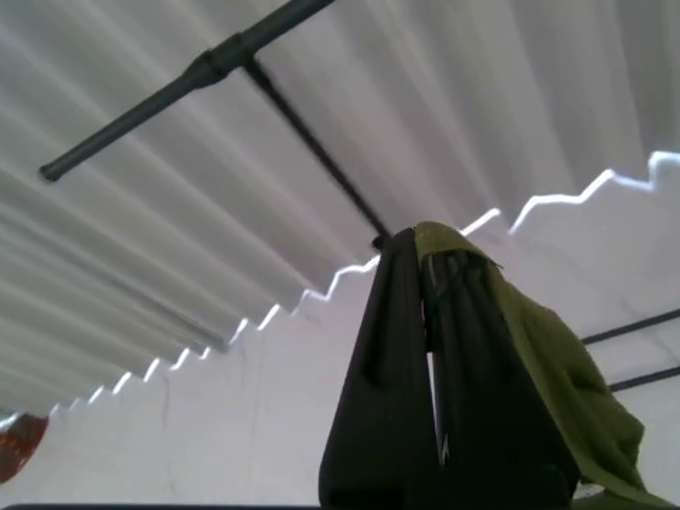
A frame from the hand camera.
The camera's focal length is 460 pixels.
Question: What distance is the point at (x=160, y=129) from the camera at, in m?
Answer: 1.309 meters.

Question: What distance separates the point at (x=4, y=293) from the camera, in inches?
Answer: 70.6 inches.

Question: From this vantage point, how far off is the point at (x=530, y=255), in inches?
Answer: 58.2 inches.

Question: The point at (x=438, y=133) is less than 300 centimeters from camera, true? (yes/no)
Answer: Yes.

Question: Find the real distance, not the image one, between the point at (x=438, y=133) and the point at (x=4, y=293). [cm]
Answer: 167.2 centimeters.

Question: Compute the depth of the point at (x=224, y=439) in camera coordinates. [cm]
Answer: 177.9 centimeters.

